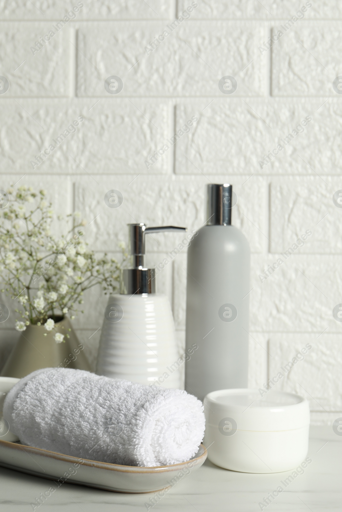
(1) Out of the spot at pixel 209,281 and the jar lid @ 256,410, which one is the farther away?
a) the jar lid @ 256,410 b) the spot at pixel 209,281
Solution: b
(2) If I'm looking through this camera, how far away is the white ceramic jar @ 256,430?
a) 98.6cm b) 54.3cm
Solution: b
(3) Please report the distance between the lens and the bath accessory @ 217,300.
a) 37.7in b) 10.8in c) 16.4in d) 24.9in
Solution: d
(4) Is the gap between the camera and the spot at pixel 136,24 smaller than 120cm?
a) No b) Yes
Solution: b
